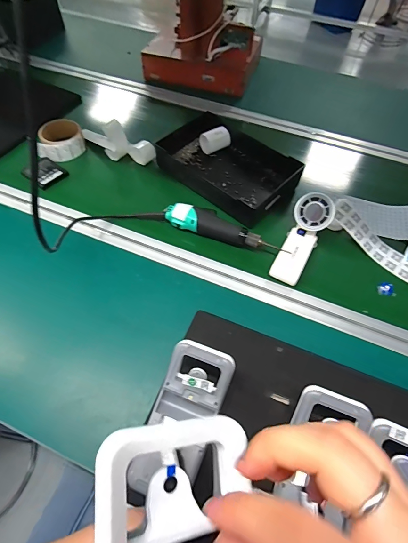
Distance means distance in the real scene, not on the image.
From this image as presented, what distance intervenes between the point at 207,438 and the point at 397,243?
550mm

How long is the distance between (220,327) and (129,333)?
0.301 metres

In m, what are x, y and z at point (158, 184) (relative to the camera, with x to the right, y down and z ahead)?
(-0.098, -0.186, 0.685)

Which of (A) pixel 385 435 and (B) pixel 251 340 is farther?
(B) pixel 251 340

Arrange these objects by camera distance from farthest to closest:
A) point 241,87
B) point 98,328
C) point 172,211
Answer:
point 241,87 → point 98,328 → point 172,211

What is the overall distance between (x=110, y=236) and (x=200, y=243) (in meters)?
0.165

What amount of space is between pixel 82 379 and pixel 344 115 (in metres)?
1.394

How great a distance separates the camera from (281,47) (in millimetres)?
2357

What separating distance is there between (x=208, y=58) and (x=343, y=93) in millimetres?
797

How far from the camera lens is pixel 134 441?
0.490ft

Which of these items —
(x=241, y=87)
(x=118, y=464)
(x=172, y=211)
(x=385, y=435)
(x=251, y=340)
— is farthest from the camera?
(x=241, y=87)

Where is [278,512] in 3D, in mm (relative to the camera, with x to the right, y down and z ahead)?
(27, 86, 115)

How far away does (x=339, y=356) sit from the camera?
21.62 inches

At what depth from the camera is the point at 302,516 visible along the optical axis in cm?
11.4

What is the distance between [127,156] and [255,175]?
0.273m

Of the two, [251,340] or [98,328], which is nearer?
[251,340]

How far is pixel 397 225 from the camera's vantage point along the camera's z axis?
587 mm

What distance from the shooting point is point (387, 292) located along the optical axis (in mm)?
521

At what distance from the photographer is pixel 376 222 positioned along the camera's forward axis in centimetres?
59.5

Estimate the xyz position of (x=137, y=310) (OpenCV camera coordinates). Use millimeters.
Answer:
(-143, 85, 693)

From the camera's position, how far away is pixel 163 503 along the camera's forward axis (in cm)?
16.1

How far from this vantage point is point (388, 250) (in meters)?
0.572
